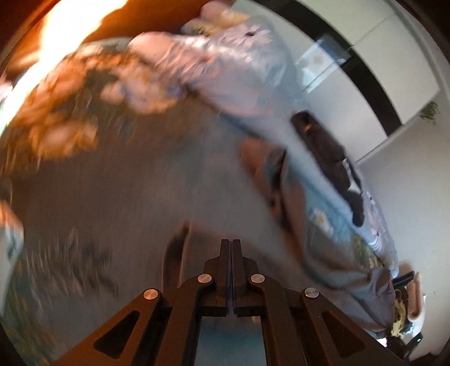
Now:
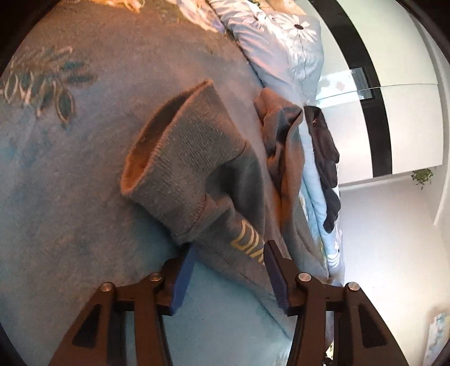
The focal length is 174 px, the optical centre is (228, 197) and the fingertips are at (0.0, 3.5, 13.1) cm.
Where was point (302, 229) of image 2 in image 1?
[325, 250]
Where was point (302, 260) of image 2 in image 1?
[329, 280]
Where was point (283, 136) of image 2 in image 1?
[277, 185]
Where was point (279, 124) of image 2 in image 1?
[270, 173]
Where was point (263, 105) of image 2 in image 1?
[249, 160]
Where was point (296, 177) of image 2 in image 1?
[300, 221]
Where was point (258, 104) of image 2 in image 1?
[244, 160]
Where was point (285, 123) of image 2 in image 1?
[274, 170]
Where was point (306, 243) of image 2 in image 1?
[331, 262]
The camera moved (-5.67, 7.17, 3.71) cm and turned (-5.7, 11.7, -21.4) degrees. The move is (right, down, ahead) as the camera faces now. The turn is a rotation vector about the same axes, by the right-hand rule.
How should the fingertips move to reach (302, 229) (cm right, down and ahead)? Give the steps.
Same point in image 1: (325, 250)
Lens distortion: too large to triangulate
Depth by eye ≈ 31.4 cm
Right of the camera ≈ 14.5 cm
Down from the camera ≈ 6.2 cm
Offset = (right, down, depth) − fingertips = (14.5, 6.2, 31.4) − (0.0, 3.5, 13.1) = (14.5, 2.7, 18.3) cm
Between the fingers? no
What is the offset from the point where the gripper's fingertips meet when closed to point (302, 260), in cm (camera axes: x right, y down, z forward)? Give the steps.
Same point in image 1: (329, 280)
Lens distortion: too large to triangulate
Depth by eye ≈ 27.6 cm
Right of the camera ≈ 13.4 cm
Down from the camera ≈ 11.1 cm
Offset = (right, down, depth) − fingertips = (13.4, 11.1, 27.6) − (0.0, 3.5, 13.1) = (13.4, 7.6, 14.5) cm
Between the fingers? no
